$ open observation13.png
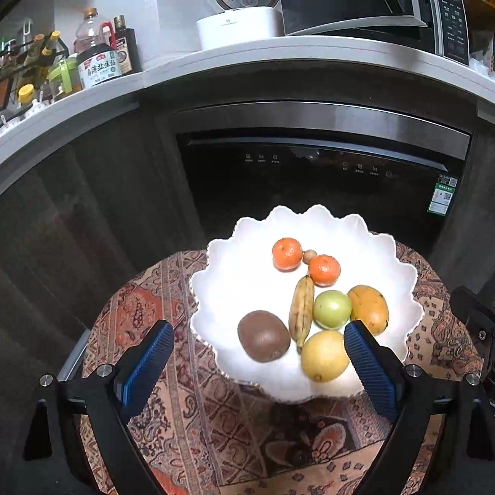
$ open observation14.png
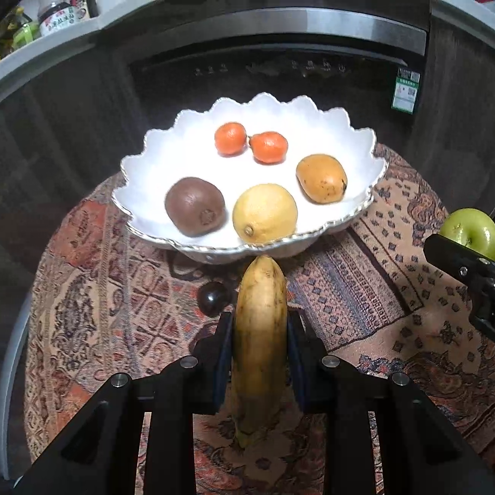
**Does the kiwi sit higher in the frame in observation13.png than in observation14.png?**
No.

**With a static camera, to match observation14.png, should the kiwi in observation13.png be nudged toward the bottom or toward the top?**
Toward the top.

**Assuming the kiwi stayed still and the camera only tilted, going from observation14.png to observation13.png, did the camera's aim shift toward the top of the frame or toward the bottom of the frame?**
Toward the top of the frame.

